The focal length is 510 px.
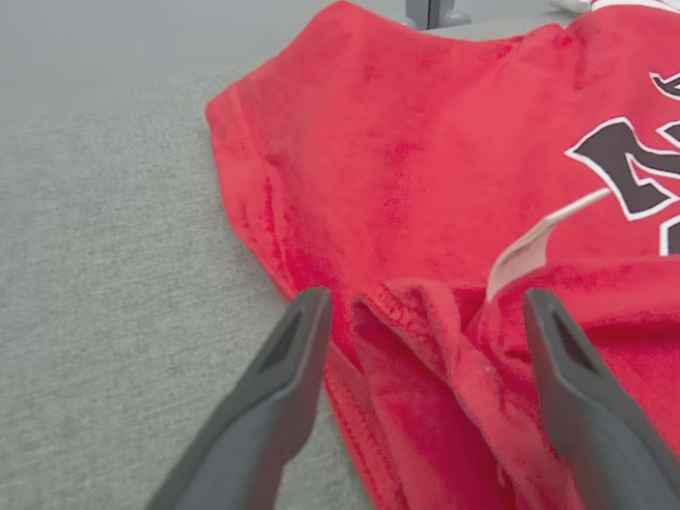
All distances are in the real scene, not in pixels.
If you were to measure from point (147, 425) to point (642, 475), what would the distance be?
0.125 m

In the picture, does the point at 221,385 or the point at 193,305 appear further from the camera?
the point at 193,305

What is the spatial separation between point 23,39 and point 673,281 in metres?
0.593

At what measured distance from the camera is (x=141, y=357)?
0.160m

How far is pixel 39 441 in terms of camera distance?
0.146 metres

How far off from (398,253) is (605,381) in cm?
9.9

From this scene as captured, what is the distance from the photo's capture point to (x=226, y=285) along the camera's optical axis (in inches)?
6.83

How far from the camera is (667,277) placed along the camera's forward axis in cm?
13.3

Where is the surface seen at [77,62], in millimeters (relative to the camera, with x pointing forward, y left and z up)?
(557, 255, 190)

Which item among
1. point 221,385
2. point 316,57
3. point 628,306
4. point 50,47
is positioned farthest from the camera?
point 50,47

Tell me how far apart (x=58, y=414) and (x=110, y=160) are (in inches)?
4.72

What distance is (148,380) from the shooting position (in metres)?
0.154

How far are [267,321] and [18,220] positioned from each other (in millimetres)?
114

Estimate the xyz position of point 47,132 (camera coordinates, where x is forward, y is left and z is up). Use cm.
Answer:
(26.1, 13.2, 5.6)

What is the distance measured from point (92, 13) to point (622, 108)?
1.641 ft

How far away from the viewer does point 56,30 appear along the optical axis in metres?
0.530

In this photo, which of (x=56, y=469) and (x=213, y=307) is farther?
(x=213, y=307)

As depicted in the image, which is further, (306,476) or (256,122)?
(256,122)

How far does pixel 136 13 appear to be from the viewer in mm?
532

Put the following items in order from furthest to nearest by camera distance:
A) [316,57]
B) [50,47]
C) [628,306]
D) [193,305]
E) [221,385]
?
[50,47], [316,57], [193,305], [221,385], [628,306]

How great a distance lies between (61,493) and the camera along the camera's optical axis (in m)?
0.136

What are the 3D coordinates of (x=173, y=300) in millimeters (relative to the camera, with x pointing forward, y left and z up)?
(173, 51, -15)

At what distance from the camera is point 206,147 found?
233 millimetres
